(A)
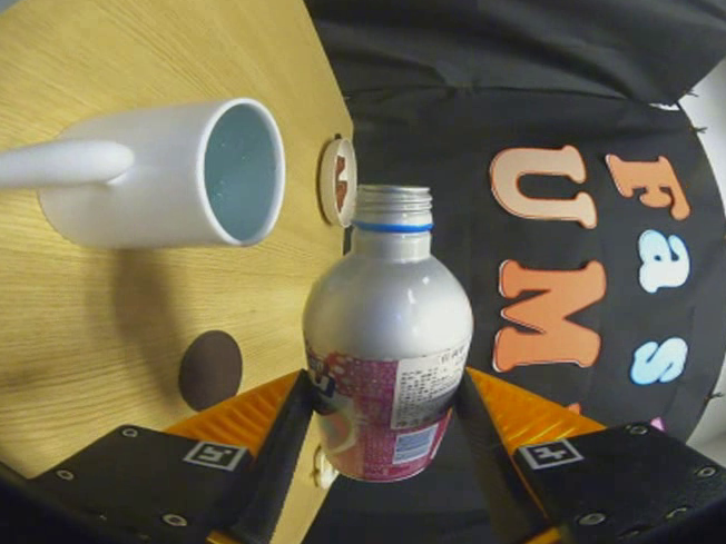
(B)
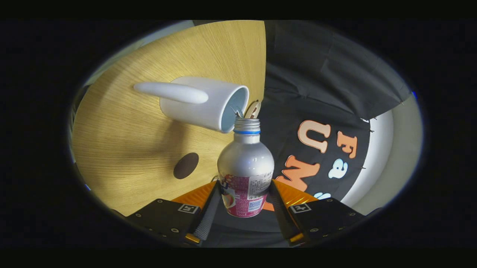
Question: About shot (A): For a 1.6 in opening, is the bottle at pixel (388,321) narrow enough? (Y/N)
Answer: N.

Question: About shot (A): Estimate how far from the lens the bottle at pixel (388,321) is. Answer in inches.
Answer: About 4.1 in.

